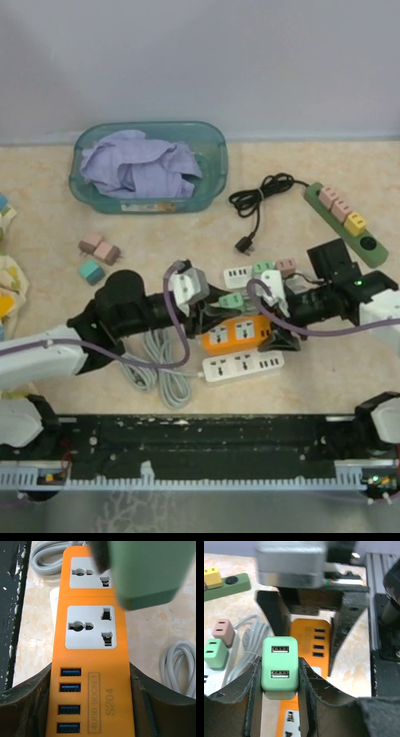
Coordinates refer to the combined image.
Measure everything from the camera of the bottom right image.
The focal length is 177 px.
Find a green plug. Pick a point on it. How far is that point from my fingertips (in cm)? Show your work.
Where the fingertips would meet: pixel (280, 662), depth ≈ 14.9 cm
Green plug: pixel (279, 666), depth ≈ 12.0 cm
Ahead = object depth − fingertip depth = 12.0 − 14.9 = -2.9 cm
Right of the fingertips ≈ -0.1 cm
Down from the fingertips ≈ -0.1 cm
Distance = √(ahead² + right² + down²) = √((-2.9)² + (-0.1)² + (-0.1)²) = 2.9 cm
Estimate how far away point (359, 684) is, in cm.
32.5
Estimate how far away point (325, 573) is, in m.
0.149
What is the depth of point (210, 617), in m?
0.445
